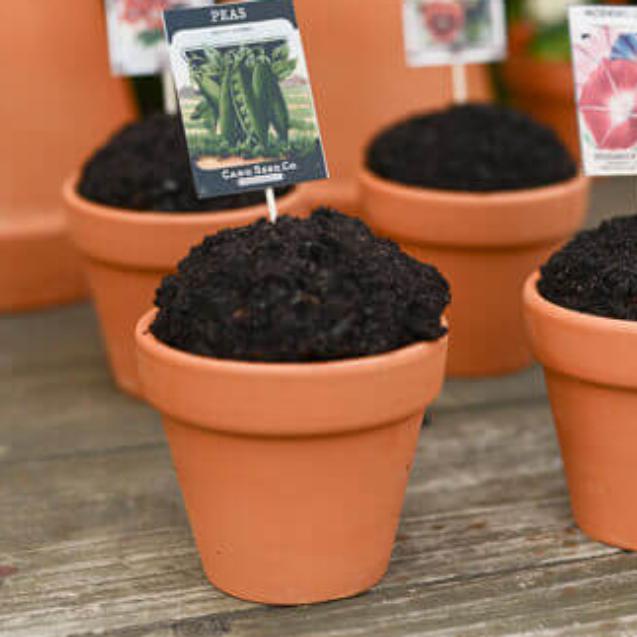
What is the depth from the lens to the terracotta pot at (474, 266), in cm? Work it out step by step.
Edge pixels: (360, 209), (587, 209)
Actual span parallel to the image plane ~ 7.4 cm
Apparent span = 587 - 360 = 227 px
Focal length ~ 2290 px
Depth = focal length * actual span / apparent span = 2290 * 7.4 / 227 = 74.7 cm
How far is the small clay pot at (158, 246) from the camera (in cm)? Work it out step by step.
Edge pixels: (64, 204), (311, 204)
Actual span parallel to the image plane ~ 7.6 cm
Apparent span = 311 - 64 = 247 px
Depth = focal length * actual span / apparent span = 2290 * 7.6 / 247 = 70.5 cm
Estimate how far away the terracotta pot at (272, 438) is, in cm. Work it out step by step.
Edge pixels: (137, 370), (445, 370)
Actual span parallel to the image plane ~ 7.9 cm
Apparent span = 445 - 137 = 308 px
Depth = focal length * actual span / apparent span = 2290 * 7.9 / 308 = 58.7 cm
